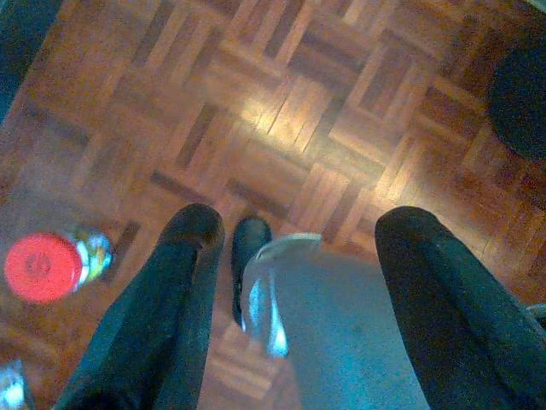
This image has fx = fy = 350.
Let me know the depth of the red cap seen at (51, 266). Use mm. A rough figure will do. 504 mm.
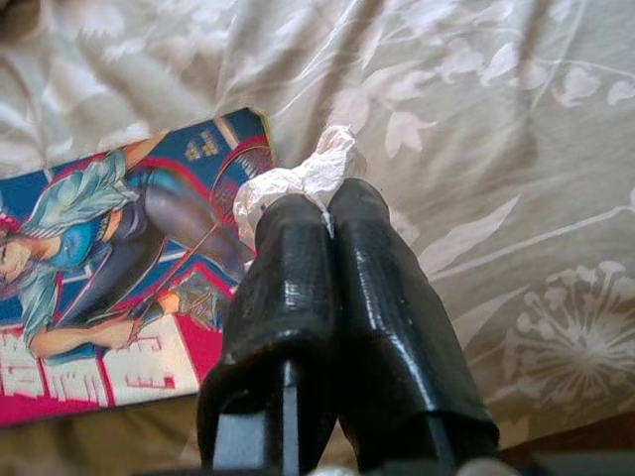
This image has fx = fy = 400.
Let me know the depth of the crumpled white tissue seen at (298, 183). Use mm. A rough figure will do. 106 mm.
